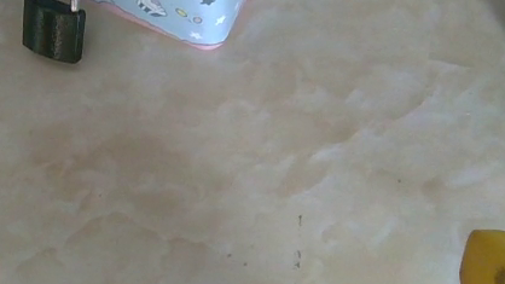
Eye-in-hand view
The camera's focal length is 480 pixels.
In which direction, left or right, would the padlock @ column 54, row 25 travel across the frame if it were brought toward the middle?
right
Would the padlock @ column 54, row 25 have to move rightward in the picture to reach its centre?
yes
